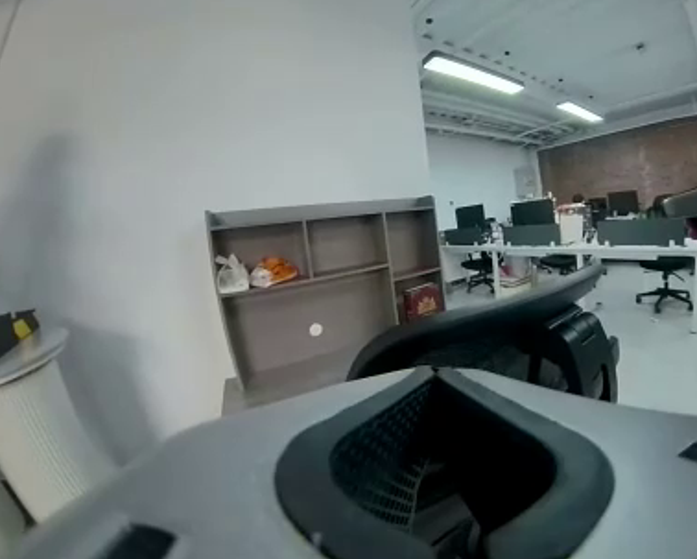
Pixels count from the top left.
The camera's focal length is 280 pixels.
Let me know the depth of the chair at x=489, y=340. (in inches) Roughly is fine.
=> 8 inches
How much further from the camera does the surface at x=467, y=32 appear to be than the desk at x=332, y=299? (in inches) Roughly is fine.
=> 21 inches
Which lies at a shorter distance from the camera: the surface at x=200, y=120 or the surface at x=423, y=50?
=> the surface at x=200, y=120
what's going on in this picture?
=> it's an office seen from a wrist or gripper camera, with a small shelf unit by a pale wall, a black chair up close, and rows of desks with monitors in the back.
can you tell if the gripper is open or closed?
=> no, it's not clear from this view whether the gripper is open or closed.
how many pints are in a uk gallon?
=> there are 8 pints in a uk gallon.
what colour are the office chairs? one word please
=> black
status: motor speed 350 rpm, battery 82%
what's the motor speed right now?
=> the motor speed is 350 rpm.
